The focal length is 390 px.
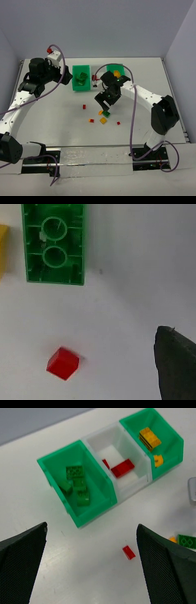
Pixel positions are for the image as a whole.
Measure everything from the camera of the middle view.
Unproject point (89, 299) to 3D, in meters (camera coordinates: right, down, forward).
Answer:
(-0.006, -0.002, 0.245)

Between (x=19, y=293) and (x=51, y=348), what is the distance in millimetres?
48

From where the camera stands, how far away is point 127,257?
226mm

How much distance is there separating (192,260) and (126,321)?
5.7 cm

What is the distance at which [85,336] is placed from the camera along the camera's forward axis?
0.859 ft

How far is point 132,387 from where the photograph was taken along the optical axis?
0.938 feet

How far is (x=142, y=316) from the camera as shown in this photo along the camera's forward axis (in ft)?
0.82

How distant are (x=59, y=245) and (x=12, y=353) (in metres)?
0.11

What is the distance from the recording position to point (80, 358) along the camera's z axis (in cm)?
27.3

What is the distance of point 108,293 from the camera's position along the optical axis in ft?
0.79

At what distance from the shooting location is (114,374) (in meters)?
0.28

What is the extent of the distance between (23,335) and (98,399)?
3.03 inches

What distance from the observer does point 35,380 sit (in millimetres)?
289

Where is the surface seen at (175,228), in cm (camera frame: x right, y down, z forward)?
(4.2, -4.0, 21.5)

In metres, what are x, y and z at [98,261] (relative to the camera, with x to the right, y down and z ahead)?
(0.000, -0.024, 0.229)

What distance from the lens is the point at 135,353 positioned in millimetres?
267

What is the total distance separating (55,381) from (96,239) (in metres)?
0.12
